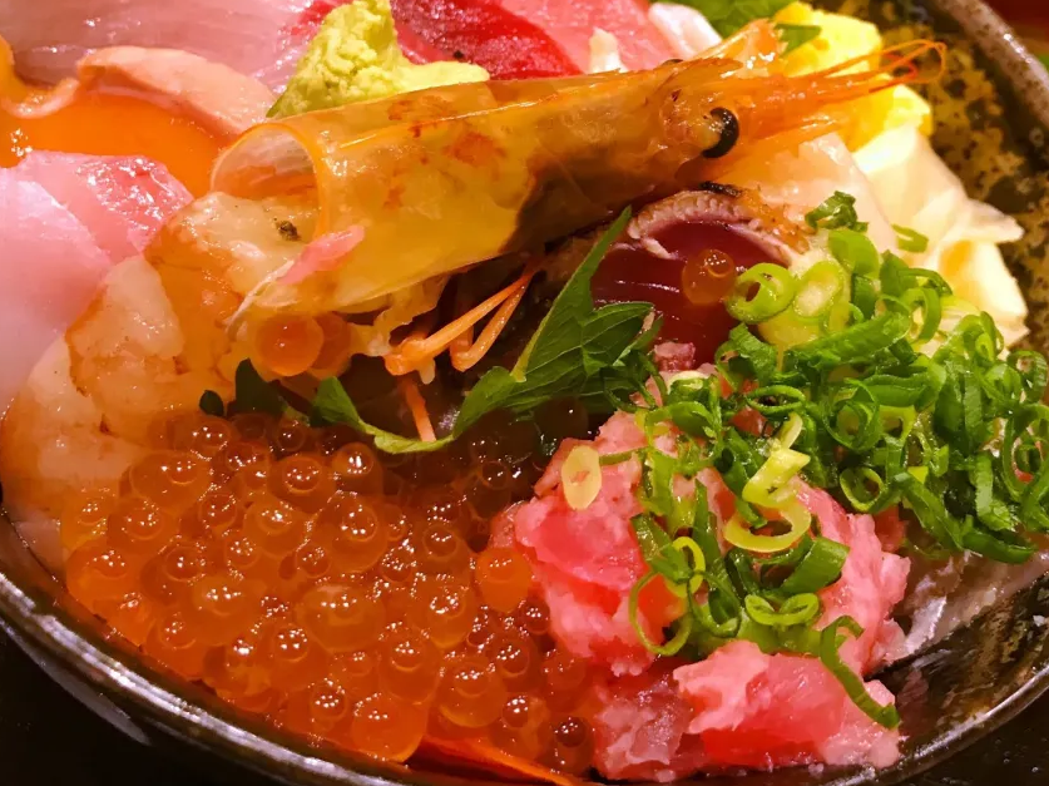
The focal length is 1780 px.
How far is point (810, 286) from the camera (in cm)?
20.8
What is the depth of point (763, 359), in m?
0.198
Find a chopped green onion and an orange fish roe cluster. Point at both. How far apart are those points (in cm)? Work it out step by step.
Chopped green onion: pixel (851, 675), depth ≈ 17.9 cm
Orange fish roe cluster: pixel (336, 583), depth ≈ 18.2 cm
Difference in the image plane ≈ 5.3 cm
Depth difference = 18.2 − 17.9 = 0.3 cm
Distance = √(difference in the image plane² + depth difference²) = √(5.3² + 0.3²) = 5.3 cm
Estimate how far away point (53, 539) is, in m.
0.188
